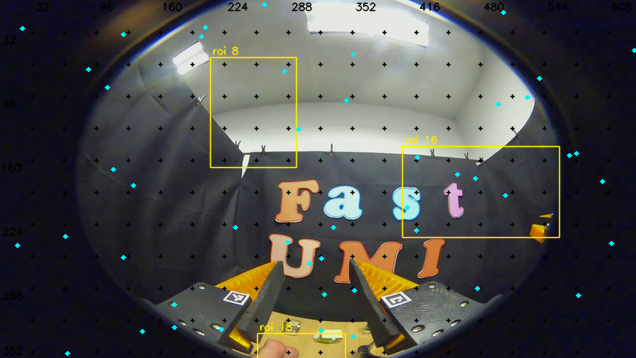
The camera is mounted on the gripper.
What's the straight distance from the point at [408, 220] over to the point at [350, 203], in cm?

23

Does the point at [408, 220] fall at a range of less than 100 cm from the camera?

yes

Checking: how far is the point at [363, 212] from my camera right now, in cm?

55

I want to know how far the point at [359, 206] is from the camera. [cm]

55

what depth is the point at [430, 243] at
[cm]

44

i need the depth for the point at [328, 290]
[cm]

46

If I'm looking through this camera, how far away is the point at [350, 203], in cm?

56

